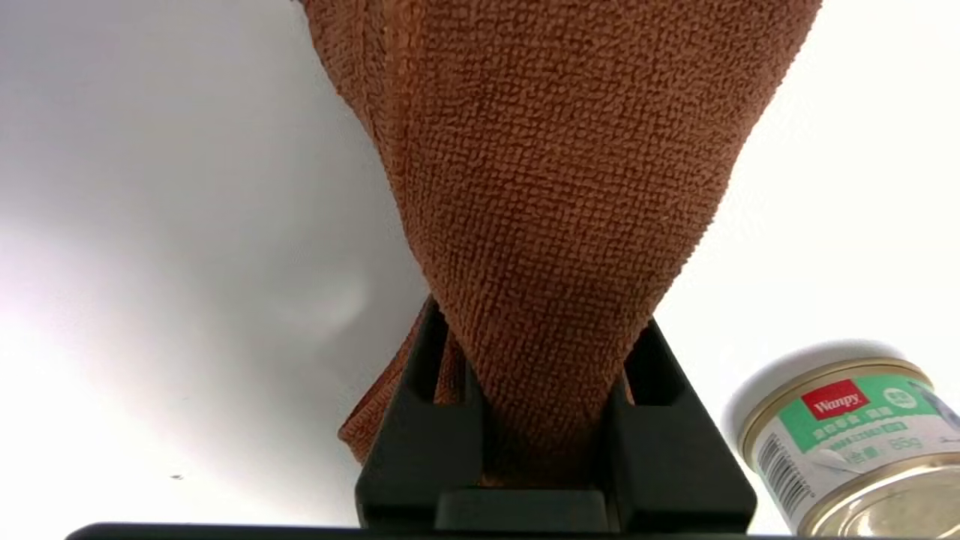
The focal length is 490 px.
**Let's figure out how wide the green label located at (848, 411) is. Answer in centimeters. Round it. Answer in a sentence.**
Edge to edge, the green label located at (848, 411) spans 2 centimeters.

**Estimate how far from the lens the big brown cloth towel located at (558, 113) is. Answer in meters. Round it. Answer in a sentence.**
The depth of the big brown cloth towel located at (558, 113) is 0.07 meters.

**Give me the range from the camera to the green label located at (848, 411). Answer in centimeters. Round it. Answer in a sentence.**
The distance from the camera to the green label located at (848, 411) is 15 centimeters.

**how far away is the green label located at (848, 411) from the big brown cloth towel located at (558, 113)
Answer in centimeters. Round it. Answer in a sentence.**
The distance of the big brown cloth towel located at (558, 113) from the green label located at (848, 411) is about 14 centimeters.

